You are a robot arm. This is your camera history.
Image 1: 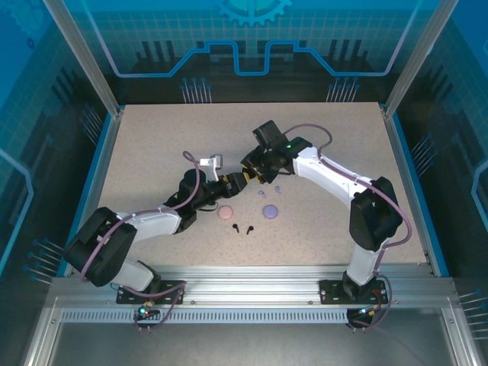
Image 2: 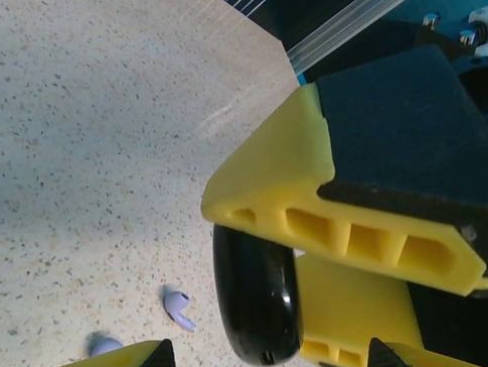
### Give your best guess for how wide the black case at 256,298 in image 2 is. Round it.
2cm.

